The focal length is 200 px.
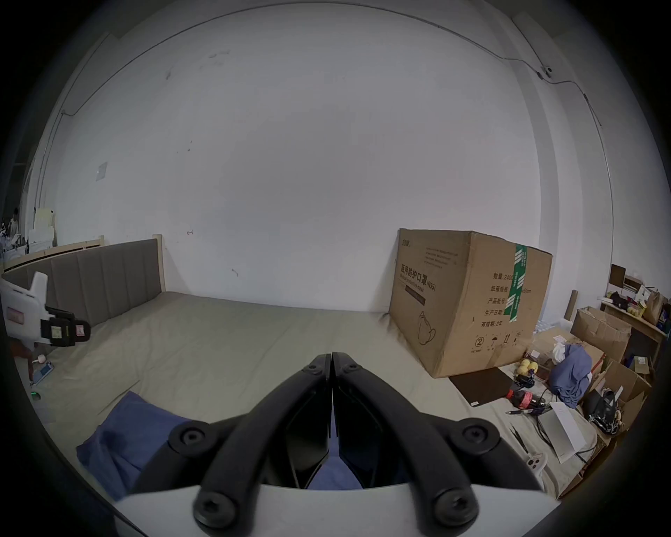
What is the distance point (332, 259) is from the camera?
108.1cm

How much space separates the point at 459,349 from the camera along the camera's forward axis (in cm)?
54.0

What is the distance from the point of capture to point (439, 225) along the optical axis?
107.4cm

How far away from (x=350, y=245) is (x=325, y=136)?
0.63 metres

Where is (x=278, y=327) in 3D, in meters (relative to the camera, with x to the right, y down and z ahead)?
(-0.251, 0.259, 0.832)

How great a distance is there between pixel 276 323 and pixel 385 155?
1.05 metres

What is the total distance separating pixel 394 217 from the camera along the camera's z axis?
1.05 m

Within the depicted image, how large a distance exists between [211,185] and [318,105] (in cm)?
78.2

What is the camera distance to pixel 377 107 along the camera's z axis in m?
0.91

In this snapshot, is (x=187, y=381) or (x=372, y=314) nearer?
(x=187, y=381)

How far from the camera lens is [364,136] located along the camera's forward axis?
952 mm

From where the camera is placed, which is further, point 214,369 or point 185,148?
point 185,148

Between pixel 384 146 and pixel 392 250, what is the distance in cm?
60.0

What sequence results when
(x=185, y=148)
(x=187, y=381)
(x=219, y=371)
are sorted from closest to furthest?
1. (x=187, y=381)
2. (x=219, y=371)
3. (x=185, y=148)

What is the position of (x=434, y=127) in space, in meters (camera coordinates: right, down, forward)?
(0.628, -0.899, 0.944)

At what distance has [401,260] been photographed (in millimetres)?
1024

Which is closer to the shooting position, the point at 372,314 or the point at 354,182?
the point at 354,182

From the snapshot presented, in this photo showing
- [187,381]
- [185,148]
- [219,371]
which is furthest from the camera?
[185,148]

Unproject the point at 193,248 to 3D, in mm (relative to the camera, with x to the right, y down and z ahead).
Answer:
(-872, -128, 1016)

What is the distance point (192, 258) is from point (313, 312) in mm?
825

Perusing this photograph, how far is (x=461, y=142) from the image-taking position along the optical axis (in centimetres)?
96.6

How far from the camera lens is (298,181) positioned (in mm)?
988

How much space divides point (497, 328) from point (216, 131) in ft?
5.61
